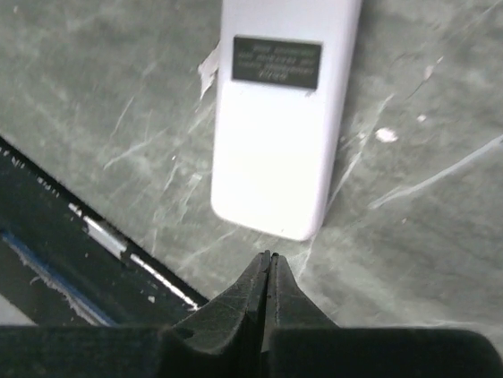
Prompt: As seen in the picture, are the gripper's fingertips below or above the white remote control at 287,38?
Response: Below

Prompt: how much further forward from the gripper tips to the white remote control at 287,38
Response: Around 6.4cm

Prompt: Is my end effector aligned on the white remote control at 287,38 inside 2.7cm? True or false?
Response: False

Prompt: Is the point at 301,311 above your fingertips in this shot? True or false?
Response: False

